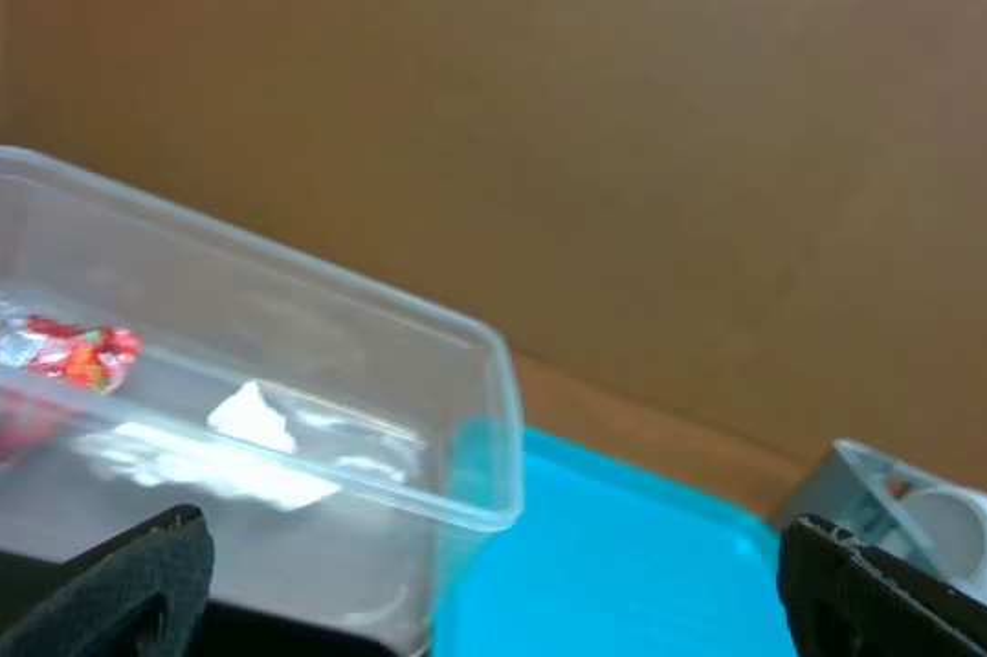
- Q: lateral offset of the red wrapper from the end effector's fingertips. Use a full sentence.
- With respect to the gripper tips, the lateral displacement of the red wrapper is 235 millimeters to the left.
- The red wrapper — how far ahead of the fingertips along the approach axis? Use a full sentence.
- The approach-axis offset between the TCP and the red wrapper is 219 millimeters.
